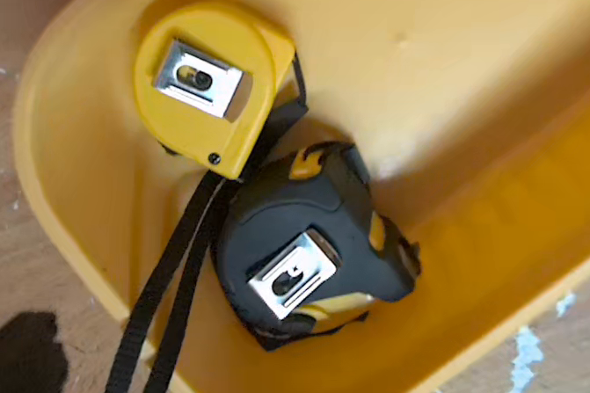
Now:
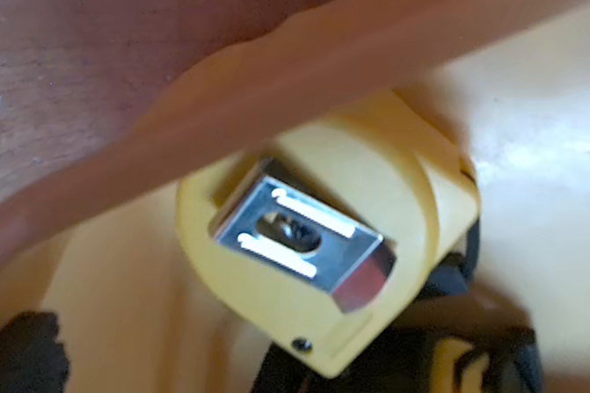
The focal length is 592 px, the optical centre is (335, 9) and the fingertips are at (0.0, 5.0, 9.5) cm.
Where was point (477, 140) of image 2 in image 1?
[295, 32]
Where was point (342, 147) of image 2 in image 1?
[212, 20]
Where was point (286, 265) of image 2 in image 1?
[196, 104]
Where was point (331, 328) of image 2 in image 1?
[228, 142]
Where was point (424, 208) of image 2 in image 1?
[264, 50]
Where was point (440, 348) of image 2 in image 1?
[297, 154]
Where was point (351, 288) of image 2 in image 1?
[233, 107]
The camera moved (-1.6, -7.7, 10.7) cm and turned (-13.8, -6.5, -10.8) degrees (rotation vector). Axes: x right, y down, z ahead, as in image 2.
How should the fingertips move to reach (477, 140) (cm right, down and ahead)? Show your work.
Same point in image 1: (295, 32)
Lens distortion: small
With the camera's turn undone = (295, 32) rotated by (13.8, 6.5, 10.8) degrees = (372, -113)
Disparity in y = -113 − 140 = -253 px
Pixels from centre = -113 − 9 = -122 px
Depth = (focal length × move down − pixels from centre × move ahead) / disparity = (592 × (-7.7) − (-122) × 10.7) / (-253) = (-4558.4 − (-1305.4)) / (-253) = -3253 / (-253) = 12.9 cm
Right of the camera = (x − centre x) × depth / focal length = (477 − 335) × 12.9 / 592 = 3.1 cm
Down from the camera = (y − centre y) × depth / focal length = (140 − 9) × 12.9 / 592 = 2.9 cm
From the fingertips = (right, down, depth) − fingertips = (3.1, 2.9, 12.9) − (0.0, 5.0, 9.5) = (3.1, -2.1, 3.4) cm
Would closing now pinch that exact spot? no
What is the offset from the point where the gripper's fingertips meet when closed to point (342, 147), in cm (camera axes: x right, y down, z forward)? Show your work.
Same point in image 1: (212, 20)
Lens distortion: small
With the camera's turn undone = (212, 20) rotated by (13.8, 6.5, 10.8) degrees = (292, -141)
Disparity in y = -141 − 147 = -288 px
Pixels from centre = -141 − 9 = -150 px
Depth = (focal length × move down − pixels from centre × move ahead) / disparity = (592 × (-7.7) − (-150) × 10.7) / (-288) = (-4558.4 − (-1605)) / (-288) = -2953.4 / (-288) = 10.3 cm
Right of the camera = (x − centre x) × depth / focal length = (342 − 335) × 10.3 / 592 = 0.1 cm
Down from the camera = (y − centre y) × depth / focal length = (147 − 9) × 10.3 / 592 = 2.4 cm
From the fingertips = (right, down, depth) − fingertips = (0.1, 2.4, 10.3) − (0.0, 5.0, 9.5) = (0.1, -2.6, 0.8) cm
Would closing now pinch that exact spot? no
